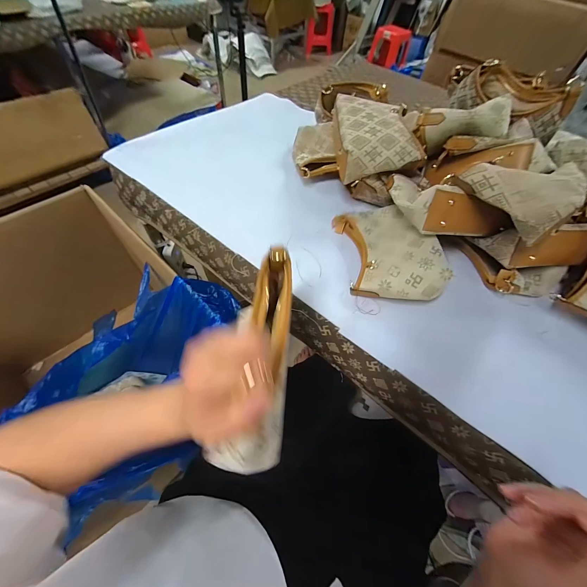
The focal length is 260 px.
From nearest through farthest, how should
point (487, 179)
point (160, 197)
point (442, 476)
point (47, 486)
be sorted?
point (47, 486)
point (487, 179)
point (160, 197)
point (442, 476)

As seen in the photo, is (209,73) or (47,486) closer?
(47,486)

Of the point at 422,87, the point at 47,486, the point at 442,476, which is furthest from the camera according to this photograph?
the point at 422,87

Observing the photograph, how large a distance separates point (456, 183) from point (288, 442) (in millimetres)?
502

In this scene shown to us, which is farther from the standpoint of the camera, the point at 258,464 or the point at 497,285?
the point at 497,285

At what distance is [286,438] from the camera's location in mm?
447

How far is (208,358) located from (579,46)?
1998 millimetres

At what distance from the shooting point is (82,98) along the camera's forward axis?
1.301 meters

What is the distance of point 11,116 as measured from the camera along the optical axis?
118.0 centimetres

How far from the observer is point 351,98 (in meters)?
0.550

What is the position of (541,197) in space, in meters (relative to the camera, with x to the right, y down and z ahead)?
(0.321, -0.123, 0.337)

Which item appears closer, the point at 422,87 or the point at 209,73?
the point at 422,87

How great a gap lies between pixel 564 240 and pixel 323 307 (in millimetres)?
398

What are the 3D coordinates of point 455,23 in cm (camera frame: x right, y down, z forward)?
(86.8, -145.2, 140.0)

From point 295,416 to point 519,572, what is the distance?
306 millimetres

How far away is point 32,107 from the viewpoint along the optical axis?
1.216 m

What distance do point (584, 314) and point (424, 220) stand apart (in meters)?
0.283

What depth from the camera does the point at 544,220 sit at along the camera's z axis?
13.57 inches

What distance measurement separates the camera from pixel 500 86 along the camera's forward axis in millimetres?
516

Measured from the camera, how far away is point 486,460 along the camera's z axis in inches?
14.18

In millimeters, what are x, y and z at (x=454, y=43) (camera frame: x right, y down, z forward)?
(889, -1384, 1443)

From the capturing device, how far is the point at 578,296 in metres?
0.412

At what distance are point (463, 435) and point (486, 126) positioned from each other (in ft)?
1.662
